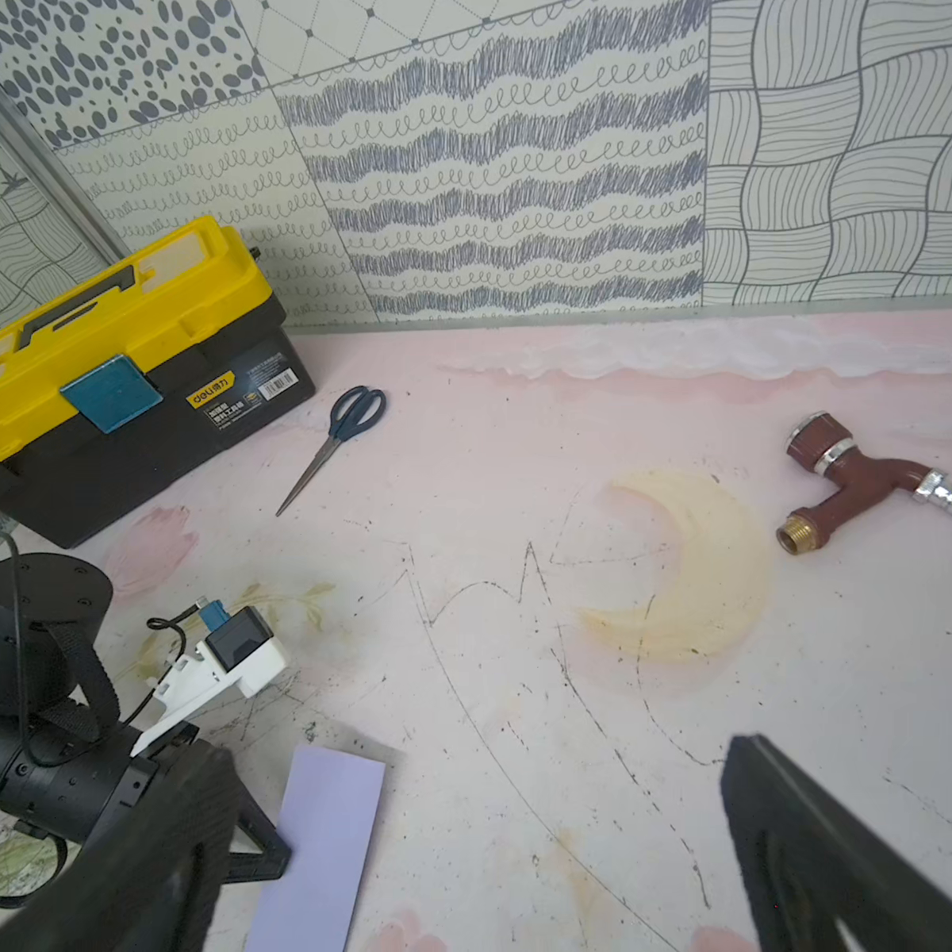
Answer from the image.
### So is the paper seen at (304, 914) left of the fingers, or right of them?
Left.

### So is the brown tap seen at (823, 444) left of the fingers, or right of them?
Right.

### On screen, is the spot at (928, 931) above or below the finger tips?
Below.

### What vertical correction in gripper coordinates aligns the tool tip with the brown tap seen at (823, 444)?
Down by 2.8 inches.

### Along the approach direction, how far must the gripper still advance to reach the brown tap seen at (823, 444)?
Approximately 11.3 inches.

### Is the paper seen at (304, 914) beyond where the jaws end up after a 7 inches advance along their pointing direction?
No.

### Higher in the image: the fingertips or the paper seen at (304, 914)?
The fingertips.

